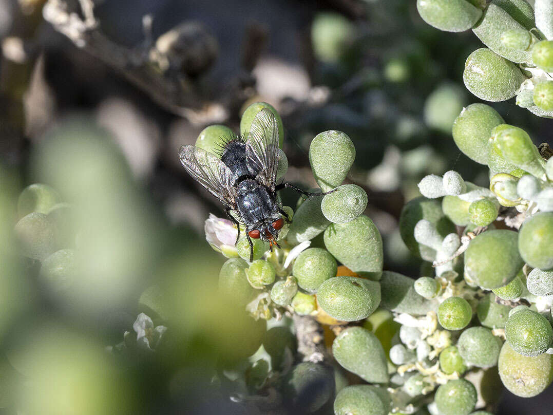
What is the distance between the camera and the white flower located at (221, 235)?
6.8 cm
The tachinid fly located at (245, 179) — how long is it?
1.1 cm
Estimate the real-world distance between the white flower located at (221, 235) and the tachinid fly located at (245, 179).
1.0 cm
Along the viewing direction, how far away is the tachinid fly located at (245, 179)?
7.6 cm
